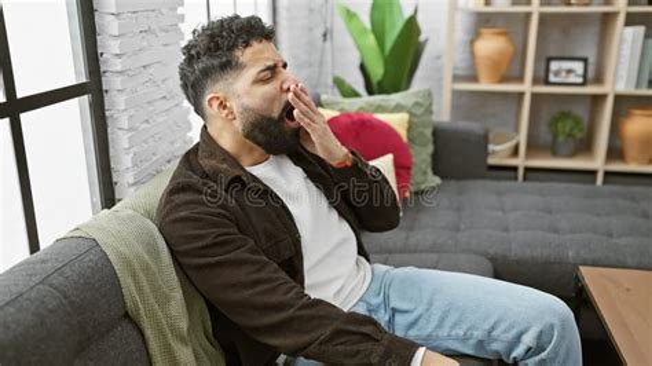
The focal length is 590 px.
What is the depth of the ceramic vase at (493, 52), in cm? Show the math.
Edge pixels: (493, 27), (493, 83)
Actual span ~ 30.1 cm
Apparent span = 83 - 27 = 56 px
Depth = focal length * actual span / apparent span = 590 * 30.1 / 56 = 317.1 cm
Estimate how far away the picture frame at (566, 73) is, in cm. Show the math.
Edge pixels: (545, 71), (587, 71)
Actual span ~ 23.2 cm
Apparent span = 587 - 545 = 42 px
Depth = focal length * actual span / apparent span = 590 * 23.2 / 42 = 325.9 cm
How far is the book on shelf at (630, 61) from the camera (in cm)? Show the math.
Edge pixels: (634, 25), (624, 89)
Actual span ~ 33.6 cm
Apparent span = sqrt((634 - 624)**2 + (89 - 25)**2) = 65 px
Depth = focal length * actual span / apparent span = 590 * 33.6 / 65 = 305.0 cm
